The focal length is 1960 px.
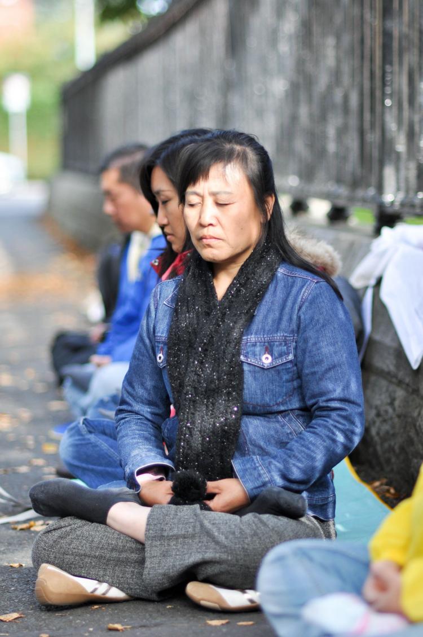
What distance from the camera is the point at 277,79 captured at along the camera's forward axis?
16.4 metres

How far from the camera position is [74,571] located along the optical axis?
21.8ft

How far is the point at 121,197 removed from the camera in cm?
1256

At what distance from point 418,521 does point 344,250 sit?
24.0 feet

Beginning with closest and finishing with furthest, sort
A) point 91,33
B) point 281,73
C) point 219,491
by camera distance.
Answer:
point 219,491 → point 281,73 → point 91,33

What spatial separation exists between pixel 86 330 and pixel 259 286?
12.4m

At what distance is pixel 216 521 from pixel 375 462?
3525mm

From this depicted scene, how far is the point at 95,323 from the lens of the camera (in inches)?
813

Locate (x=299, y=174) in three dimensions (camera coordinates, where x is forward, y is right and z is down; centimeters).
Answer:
(1573, 71, -115)

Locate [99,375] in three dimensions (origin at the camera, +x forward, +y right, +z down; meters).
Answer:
(11.11, -0.63, 0.32)

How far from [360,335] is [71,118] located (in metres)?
38.4

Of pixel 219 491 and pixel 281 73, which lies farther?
pixel 281 73

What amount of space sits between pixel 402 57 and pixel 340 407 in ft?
16.0

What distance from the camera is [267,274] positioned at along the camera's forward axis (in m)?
6.84

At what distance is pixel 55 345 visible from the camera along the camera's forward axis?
15.6 meters

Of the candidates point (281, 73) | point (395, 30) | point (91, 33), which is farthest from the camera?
point (91, 33)

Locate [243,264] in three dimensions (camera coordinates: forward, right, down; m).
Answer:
(6.90, 0.11, -0.19)

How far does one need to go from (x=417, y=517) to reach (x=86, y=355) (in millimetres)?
10268

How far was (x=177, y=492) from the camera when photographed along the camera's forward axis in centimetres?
654

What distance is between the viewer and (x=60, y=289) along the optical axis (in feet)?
88.9

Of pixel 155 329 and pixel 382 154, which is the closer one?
pixel 155 329

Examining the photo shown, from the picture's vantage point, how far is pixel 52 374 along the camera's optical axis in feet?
54.2

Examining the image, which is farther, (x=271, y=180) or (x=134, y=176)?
(x=134, y=176)
